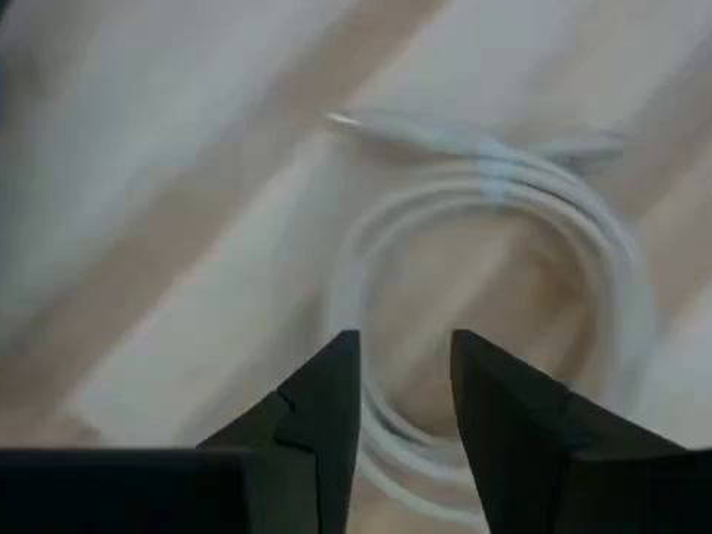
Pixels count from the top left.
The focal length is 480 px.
**Question:** depth from camera for point 352,52
I need it in inches.
**Answer:** Depth: 7.8in.

**Question:** Find out if point 67,60 is farther than 12in from the camera
True or false?
**Answer:** False.

**Question:** Depth estimate for point 576,129, please. I need it in inches.
**Answer:** Approximately 8.2in.

**Question:** What distance separates point 539,60 from the camera? I need it in inches.
**Answer:** It's about 8.1in away.

**Question:** What's the range from the camera to point 14,347? I need it in inches.
**Answer:** 7.6in from the camera.

**Question:** Compute the norm of the vector from point 14,347 to point 352,52. I need it in inches.
**Answer:** The distance is about 7.2in.

**Question:** Work out whether point 180,122 or point 608,432 is the more distant one.
**Answer:** It would be point 180,122.

